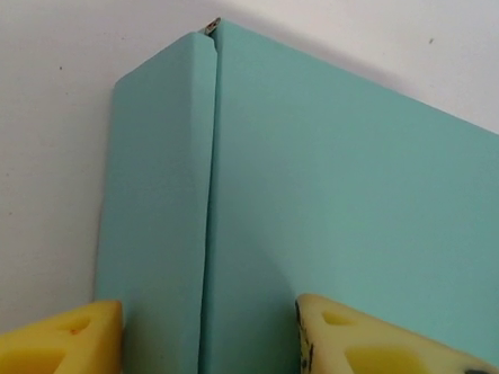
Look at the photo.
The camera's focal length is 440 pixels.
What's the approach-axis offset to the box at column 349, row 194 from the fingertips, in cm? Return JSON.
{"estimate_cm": 2.7}
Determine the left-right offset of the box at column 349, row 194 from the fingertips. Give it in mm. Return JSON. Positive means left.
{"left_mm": -35}
